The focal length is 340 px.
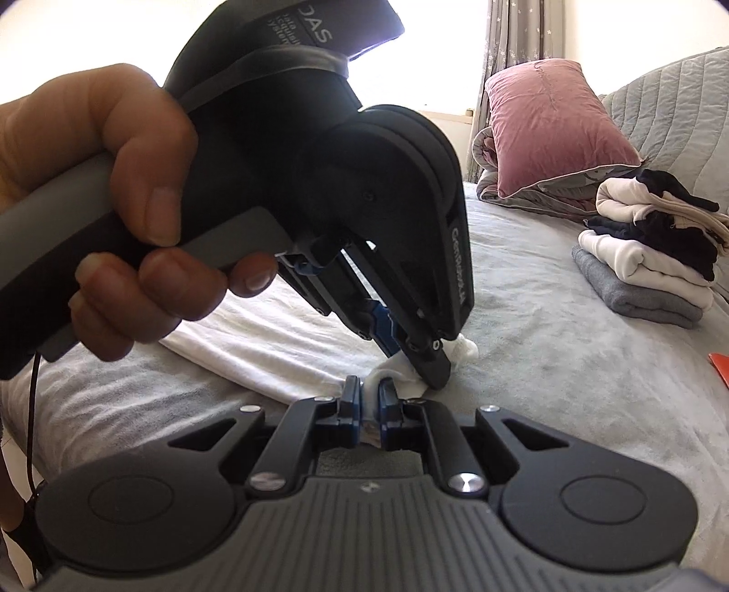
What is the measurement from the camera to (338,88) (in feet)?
0.269

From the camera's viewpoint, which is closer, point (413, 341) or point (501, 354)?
point (413, 341)

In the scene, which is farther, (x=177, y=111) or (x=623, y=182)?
(x=623, y=182)

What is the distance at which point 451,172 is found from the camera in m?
0.088

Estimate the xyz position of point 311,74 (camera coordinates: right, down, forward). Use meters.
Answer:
(-0.015, -0.062, 0.076)

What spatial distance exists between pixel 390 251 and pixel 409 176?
1.16 inches

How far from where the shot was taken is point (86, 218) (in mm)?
65

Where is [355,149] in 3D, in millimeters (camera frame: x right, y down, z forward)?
(-3, -42, 86)

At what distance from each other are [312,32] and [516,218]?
745 mm

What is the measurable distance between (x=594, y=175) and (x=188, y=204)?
994mm

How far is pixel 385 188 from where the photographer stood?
3.58 inches

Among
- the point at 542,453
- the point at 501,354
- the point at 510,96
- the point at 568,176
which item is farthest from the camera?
the point at 510,96

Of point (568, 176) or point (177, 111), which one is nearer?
point (177, 111)

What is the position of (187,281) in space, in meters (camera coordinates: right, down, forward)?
(-0.051, -0.006, 0.088)

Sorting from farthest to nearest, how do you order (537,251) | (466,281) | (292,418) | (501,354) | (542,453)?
(537,251) > (501,354) > (466,281) > (292,418) > (542,453)

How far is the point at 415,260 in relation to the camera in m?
0.107

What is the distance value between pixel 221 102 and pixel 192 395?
14.1 centimetres

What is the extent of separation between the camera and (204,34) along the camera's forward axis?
6.3 centimetres

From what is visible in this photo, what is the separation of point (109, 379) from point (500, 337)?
0.872ft

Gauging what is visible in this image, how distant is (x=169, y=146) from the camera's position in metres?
0.066

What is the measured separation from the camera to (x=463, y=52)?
86.36 inches

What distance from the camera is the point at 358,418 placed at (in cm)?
9.6

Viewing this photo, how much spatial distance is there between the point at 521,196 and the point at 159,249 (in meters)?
1.068
